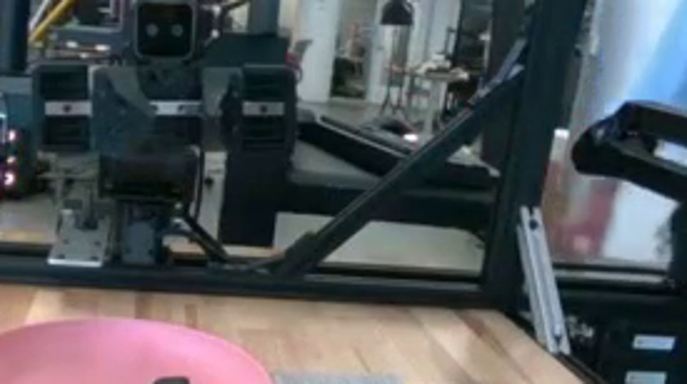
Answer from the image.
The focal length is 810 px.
How far from the camera would you say the spot at [383, 78] is, in centimeters? No need to be exact. Reply in plain English. Answer: The spot at [383, 78] sits 398 centimetres from the camera.
Say whether the spot at [233, 86] is located less than 100 centimetres from the camera that shot this. Answer: yes
If I'm looking through this camera, how far away is the spot at [528, 350], in centimeters? No need to be exact. Reply in plain English. Answer: The distance from the camera to the spot at [528, 350] comes out to 67 centimetres.
How far does the spot at [348, 367] lie from the point of view of this shot, in centimeters? No need to be exact. Reply in plain English. Answer: Measured from the camera, the spot at [348, 367] is 58 centimetres away.
What is the distance between the camera and the spot at [375, 53], in centimeters? No need to be exact. Reply in plain English. Answer: The scene depth at the spot at [375, 53] is 399 centimetres.
Could you estimate how far the spot at [378, 300] is from the camera, in centimeters? No need to be exact. Reply in plain English. Answer: Along the camera's viewing axis, the spot at [378, 300] is 74 centimetres out.
Work out how far the spot at [61, 315] is from the camera's viewpoint. I need it in centimeters. No need to be exact. Reply in plain English. Answer: The range from the camera to the spot at [61, 315] is 59 centimetres.
